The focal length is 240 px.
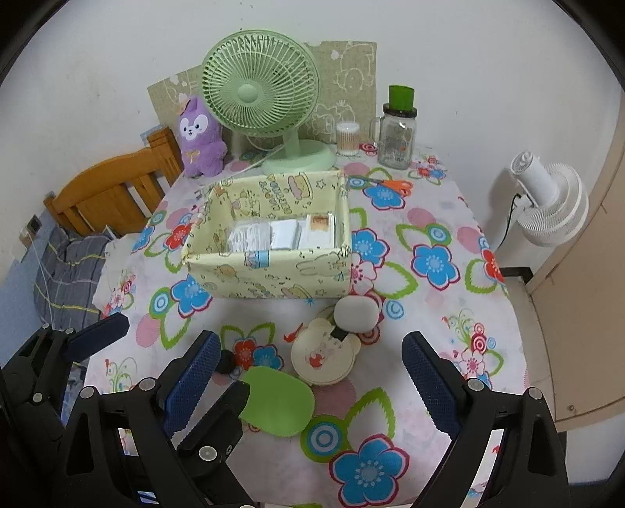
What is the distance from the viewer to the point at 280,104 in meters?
0.316

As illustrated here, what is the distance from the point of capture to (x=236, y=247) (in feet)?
1.073

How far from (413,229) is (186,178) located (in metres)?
0.578

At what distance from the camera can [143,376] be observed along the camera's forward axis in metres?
0.265

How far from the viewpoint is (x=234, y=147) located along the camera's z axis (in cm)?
59.4

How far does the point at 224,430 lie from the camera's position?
7.9cm

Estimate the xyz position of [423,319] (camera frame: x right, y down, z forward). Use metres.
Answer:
(0.145, 0.066, 0.282)

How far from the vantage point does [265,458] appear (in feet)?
0.665

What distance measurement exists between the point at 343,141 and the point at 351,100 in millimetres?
121

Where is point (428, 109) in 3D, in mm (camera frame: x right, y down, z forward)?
(305, -409, 468)

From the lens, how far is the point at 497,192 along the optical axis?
2.083 ft

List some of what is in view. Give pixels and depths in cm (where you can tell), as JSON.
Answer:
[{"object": "black key", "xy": [225, 360]}, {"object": "white packets", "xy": [281, 234], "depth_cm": 34.5}, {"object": "green lid", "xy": [279, 406], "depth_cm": 23.3}]

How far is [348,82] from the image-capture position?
0.442 meters

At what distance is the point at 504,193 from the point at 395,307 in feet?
2.449

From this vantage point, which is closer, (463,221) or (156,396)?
(156,396)

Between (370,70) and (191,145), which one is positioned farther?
(191,145)

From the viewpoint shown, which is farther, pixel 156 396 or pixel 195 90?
pixel 195 90
